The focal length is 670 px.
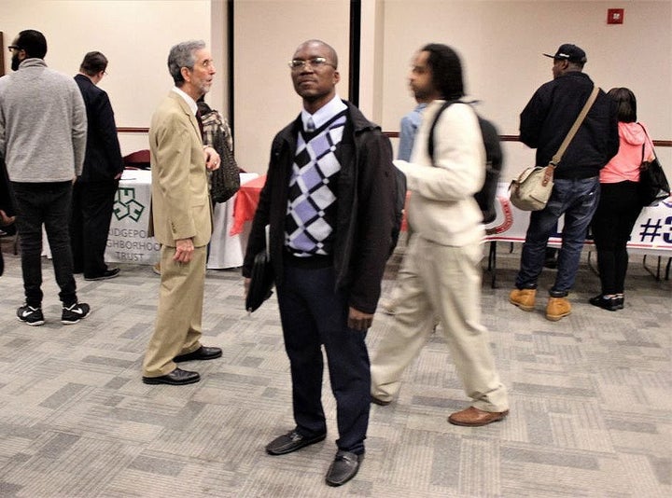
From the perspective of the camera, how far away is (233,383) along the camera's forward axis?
286 centimetres

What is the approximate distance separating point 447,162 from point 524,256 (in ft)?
6.44

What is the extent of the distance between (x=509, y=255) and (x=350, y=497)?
3579mm

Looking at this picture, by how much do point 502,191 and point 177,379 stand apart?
240 cm

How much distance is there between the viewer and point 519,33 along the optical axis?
5.89 metres

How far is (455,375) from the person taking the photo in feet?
9.78

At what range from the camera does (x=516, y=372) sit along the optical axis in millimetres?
3035

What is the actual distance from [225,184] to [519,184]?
165 centimetres

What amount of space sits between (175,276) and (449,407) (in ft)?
4.00

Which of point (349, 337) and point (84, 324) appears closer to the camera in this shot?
point (349, 337)

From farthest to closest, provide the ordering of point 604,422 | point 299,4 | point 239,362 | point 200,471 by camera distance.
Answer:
point 299,4
point 239,362
point 604,422
point 200,471

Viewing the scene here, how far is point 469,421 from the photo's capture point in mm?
2498

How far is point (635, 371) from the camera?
10.1ft

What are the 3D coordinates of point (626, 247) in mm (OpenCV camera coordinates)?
(1761, -8, 4039)

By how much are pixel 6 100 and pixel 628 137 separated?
333cm

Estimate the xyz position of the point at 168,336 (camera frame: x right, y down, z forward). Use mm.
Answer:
(-692, 361, 2756)

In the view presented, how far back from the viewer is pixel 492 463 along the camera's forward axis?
225cm

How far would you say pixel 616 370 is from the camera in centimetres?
308

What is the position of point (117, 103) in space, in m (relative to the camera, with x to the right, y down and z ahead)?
(-2.11, -1.41, 6.44)

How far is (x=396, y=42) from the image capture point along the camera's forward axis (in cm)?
612

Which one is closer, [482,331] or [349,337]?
[349,337]

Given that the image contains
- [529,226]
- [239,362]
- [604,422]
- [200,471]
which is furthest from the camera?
[529,226]

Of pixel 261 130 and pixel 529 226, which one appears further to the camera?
pixel 261 130
